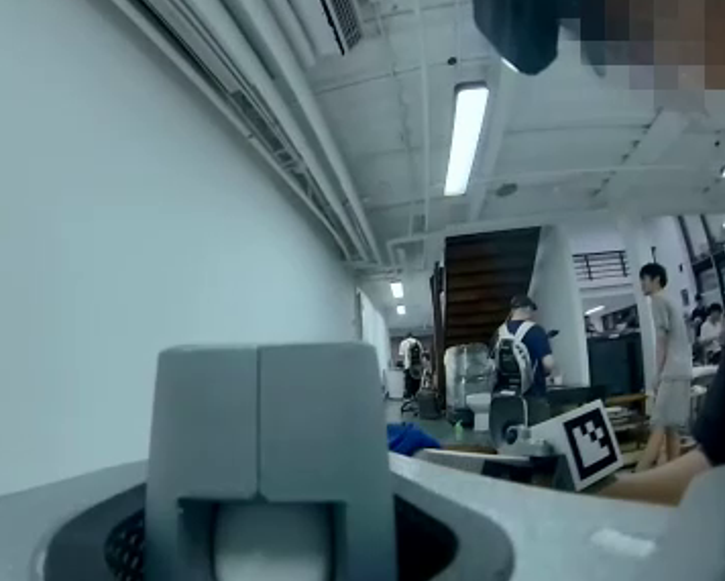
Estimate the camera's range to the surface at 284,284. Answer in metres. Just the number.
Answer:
2.18
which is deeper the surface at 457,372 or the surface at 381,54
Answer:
surface at 457,372
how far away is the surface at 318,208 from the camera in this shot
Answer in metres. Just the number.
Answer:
2.76
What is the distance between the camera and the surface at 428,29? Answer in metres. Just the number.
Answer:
1.51
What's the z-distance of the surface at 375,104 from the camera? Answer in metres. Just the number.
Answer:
2.04
